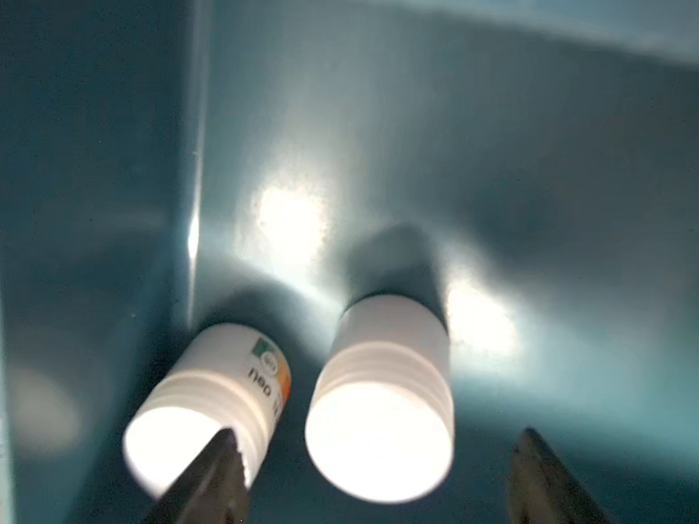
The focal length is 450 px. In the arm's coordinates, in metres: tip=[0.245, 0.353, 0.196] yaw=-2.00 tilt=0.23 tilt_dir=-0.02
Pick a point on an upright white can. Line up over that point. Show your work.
Upright white can: at (379, 403)
Spot straight below the gripper: (375, 430)
Error right in the image ≈ 0.001 m
Error up in the image ≈ 0.007 m
Image right, in the arm's axes = (cos(yaw), sin(yaw)) = (cos(-2.00), sin(-2.00)) = (-0.416, -0.909)
Image up, in the arm's axes = (-sin(yaw), cos(yaw)) = (0.909, -0.416)
Move = error right * image right + error up * image up = 0.001 * (-0.416, -0.909) + 0.007 * (0.909, -0.416) = (0.006, -0.004) m
New position = tip + move = (0.245, 0.353) + (0.006, -0.004) = (0.251, 0.349) m
Distance to move = sqrt(0.006^2 + (-0.004)^2) = 0.007 m
Lined up to begin with (within 0.02 m)? 0.007 < 0.02, so yes
